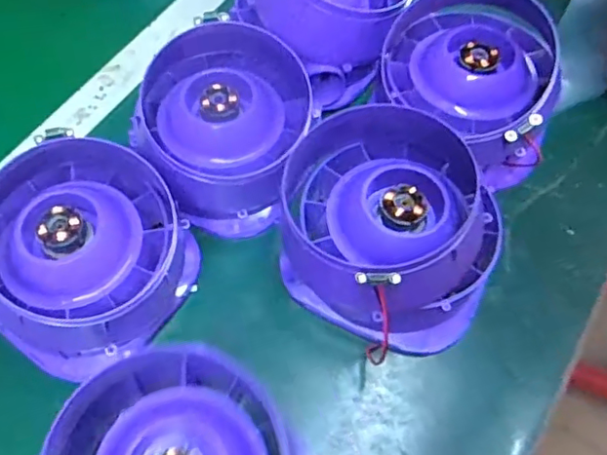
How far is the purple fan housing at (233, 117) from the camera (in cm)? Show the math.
Endpoints: (222, 21), (222, 237)
Physical size ~ 16.0 cm
Apparent size = 237 - 21 = 216 px
Focal length ~ 580 px
Depth = focal length * physical size / apparent size = 580 * 16.0 / 216 = 43.0 cm
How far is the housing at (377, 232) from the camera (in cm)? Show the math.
Endpoints: (377, 104), (377, 362)
Physical size ~ 17.5 cm
Apparent size = 362 - 104 = 258 px
Depth = focal length * physical size / apparent size = 580 * 17.5 / 258 = 39.3 cm
